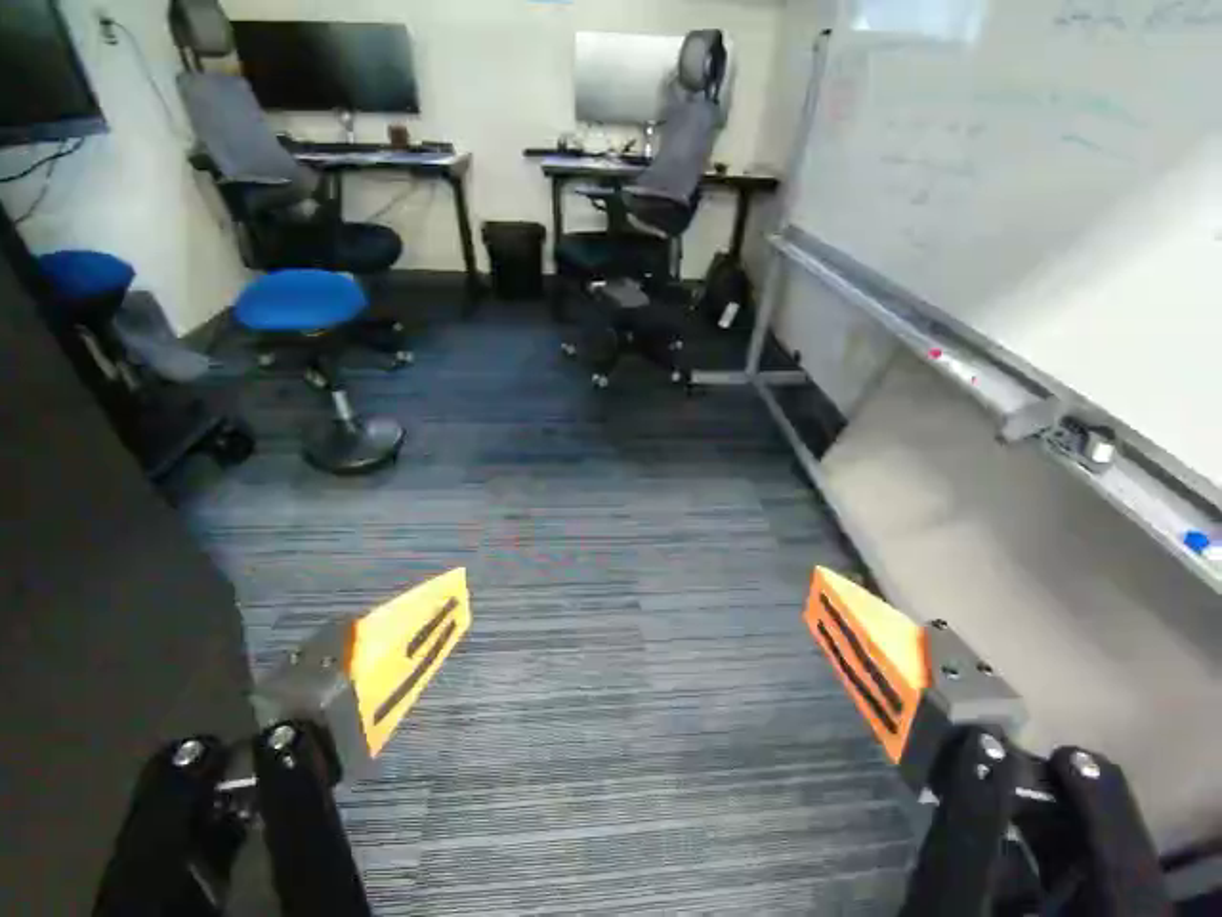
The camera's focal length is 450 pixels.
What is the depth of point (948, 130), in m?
0.931
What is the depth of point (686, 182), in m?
1.756
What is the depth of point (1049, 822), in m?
0.100
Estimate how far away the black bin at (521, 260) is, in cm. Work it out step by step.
Physical span ≈ 29.9 cm
Endpoints: (491, 260), (541, 260)
Span in pixels = 541 − 491 = 50 px
Depth = focal length × physical span / span in pixels = 450 × 29.9 / 50 = 269.1 cm
